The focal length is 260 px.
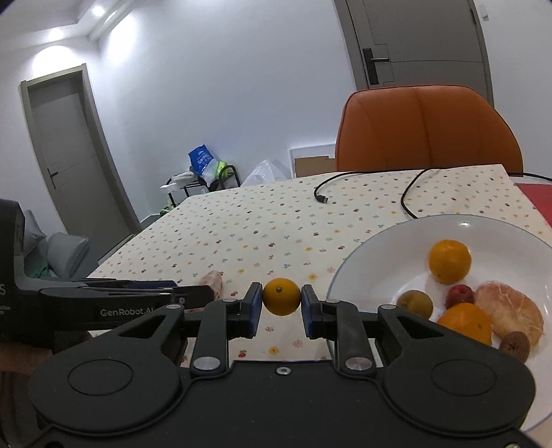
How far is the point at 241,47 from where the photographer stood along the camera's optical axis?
1.473m

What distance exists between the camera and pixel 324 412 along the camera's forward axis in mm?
41

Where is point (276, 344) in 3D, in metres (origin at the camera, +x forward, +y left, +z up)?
(0.188, 0.000, -0.095)

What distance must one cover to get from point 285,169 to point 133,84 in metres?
1.709

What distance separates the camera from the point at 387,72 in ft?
4.062

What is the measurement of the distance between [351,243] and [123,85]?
2.708 m

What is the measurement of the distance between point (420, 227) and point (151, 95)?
7.920 feet

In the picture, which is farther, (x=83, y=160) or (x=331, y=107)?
(x=83, y=160)

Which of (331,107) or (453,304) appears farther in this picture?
(331,107)

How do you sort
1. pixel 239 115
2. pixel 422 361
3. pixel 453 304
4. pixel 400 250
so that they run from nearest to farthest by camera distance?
pixel 422 361 → pixel 453 304 → pixel 400 250 → pixel 239 115

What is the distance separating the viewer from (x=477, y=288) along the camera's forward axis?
15.0cm

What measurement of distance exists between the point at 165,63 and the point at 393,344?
2.348m

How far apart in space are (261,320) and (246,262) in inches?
3.89

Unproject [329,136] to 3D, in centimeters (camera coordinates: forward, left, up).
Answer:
(160.4, -34.7, 57.2)

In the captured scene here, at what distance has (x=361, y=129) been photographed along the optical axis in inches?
19.98

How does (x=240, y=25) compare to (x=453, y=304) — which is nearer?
(x=453, y=304)

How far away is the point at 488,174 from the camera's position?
328 millimetres

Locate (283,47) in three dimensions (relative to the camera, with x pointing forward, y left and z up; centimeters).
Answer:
(139.1, -4.2, 113.5)

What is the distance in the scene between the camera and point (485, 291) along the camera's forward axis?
141 millimetres

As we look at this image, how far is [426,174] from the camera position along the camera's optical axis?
38.8 cm

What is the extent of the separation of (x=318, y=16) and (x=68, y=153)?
250.7cm

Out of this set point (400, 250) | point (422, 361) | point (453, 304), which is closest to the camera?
point (422, 361)

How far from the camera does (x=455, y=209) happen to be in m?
0.277
